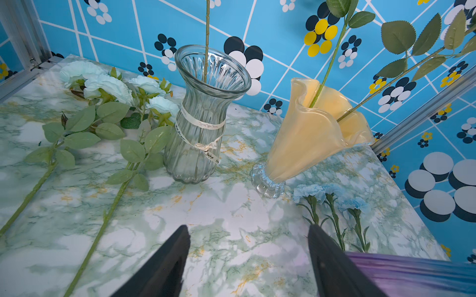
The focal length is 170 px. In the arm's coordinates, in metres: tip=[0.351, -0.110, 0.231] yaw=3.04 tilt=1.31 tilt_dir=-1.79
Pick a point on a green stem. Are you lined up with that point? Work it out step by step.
Green stem: pixel (53, 165)
Spot straight below the gripper: (182, 290)
Gap right in the image ≈ -0.227 m
Gap up in the image ≈ 0.123 m
Image right, in the arm's axes = (cos(yaw), sin(yaw)) = (cos(3.04), sin(3.04)) = (-0.995, 0.101)
Image up, in the arm's axes = (-sin(yaw), cos(yaw)) = (-0.101, -0.995)
Move = gap right × image right + gap up × image up = -0.227 × (-0.995, 0.101) + 0.123 × (-0.101, -0.995) = (0.213, -0.145) m
Target = tip + move = (0.351, -0.110) + (0.213, -0.145) = (0.564, -0.255) m
Distance to move = √(0.213² + (-0.145)²) = 0.258 m
Lined up (within 0.02 m)? 0.258 ≥ 0.02, so no
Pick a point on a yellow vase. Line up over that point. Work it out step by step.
Yellow vase: pixel (311, 137)
Spot straight below the gripper: (182, 290)
Gap right in the image ≈ 0.116 m
Gap up in the image ≈ 0.148 m
Image right, in the arm's axes = (cos(yaw), sin(yaw)) = (cos(3.04), sin(3.04)) = (-0.995, 0.101)
Image up, in the arm's axes = (-sin(yaw), cos(yaw)) = (-0.101, -0.995)
Move = gap right × image right + gap up × image up = 0.116 × (-0.995, 0.101) + 0.148 × (-0.101, -0.995) = (-0.130, -0.136) m
Target = tip + move = (0.351, -0.110) + (-0.130, -0.136) = (0.221, -0.246) m
Distance to move = √((-0.130)² + (-0.136)²) = 0.188 m
Lined up before the move (within 0.02 m)? 0.188 ≥ 0.02, so no
